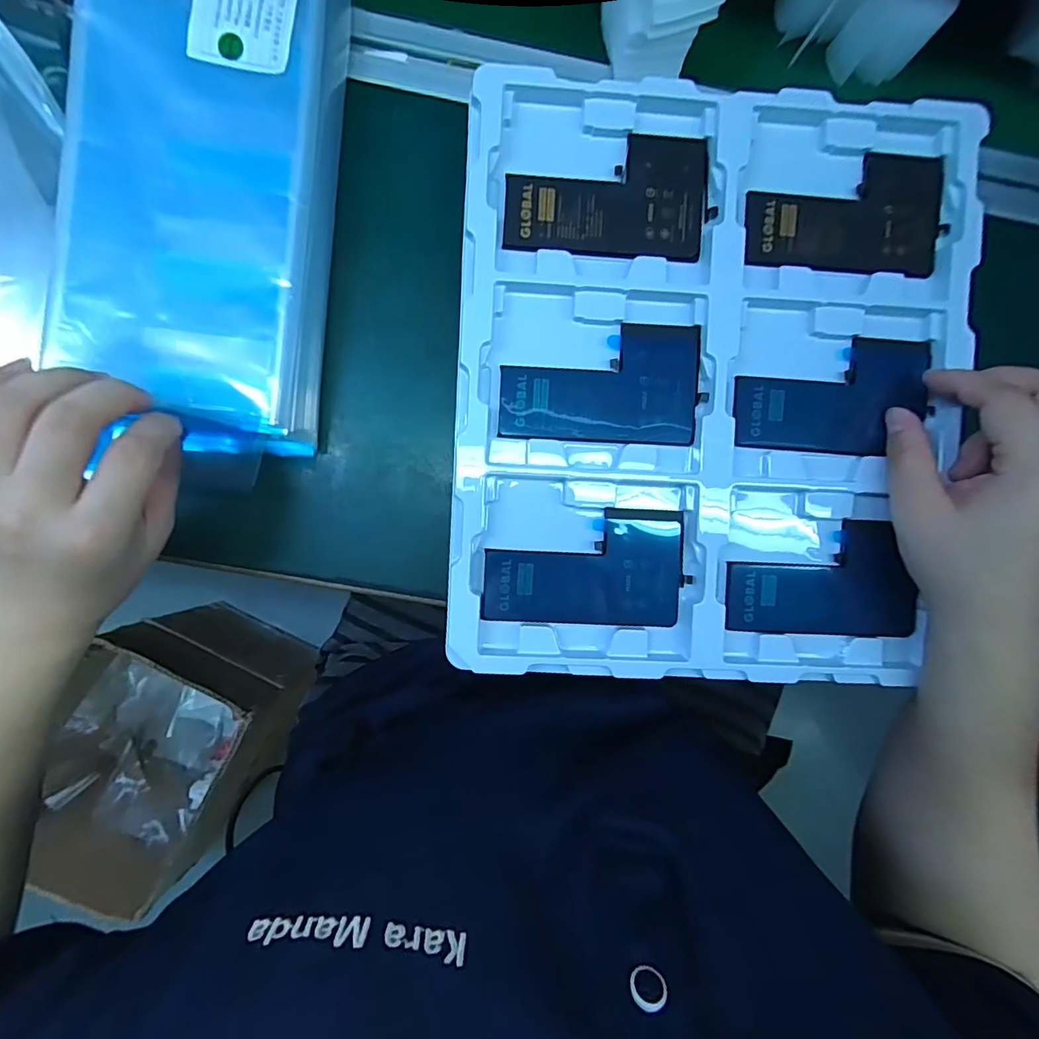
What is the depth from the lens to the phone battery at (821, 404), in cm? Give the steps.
Opposite edges: (734, 389), (927, 401)
True size across the line of sight ~ 10.9 cm
Size in the image = sqrt((927 - 734)**2 + (401 - 389)**2) = 193 px
Focal length ~ 520 px
Depth = focal length * true size / size in the image = 520 * 10.9 / 193 = 29.4 cm
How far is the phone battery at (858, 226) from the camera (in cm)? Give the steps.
Opposite edges: (745, 206), (939, 218)
True size across the line of sight ~ 10.9 cm
Size in the image = sqrt((939 - 745)**2 + (218 - 206)**2) = 194 px
Depth = focal length * true size / size in the image = 520 * 10.9 / 194 = 29.2 cm
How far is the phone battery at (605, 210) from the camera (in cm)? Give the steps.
Opposite edges: (505, 189), (706, 201)
True size across the line of sight ~ 11.1 cm
Size in the image = sqrt((706 - 505)**2 + (201 - 189)**2) = 201 px
Depth = focal length * true size / size in the image = 520 * 11.1 / 201 = 28.7 cm
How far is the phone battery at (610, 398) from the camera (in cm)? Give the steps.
Opposite edges: (500, 379), (697, 387)
True size across the line of sight ~ 10.9 cm
Size in the image = sqrt((697 - 500)**2 + (387 - 379)**2) = 197 px
Depth = focal length * true size / size in the image = 520 * 10.9 / 197 = 28.8 cm
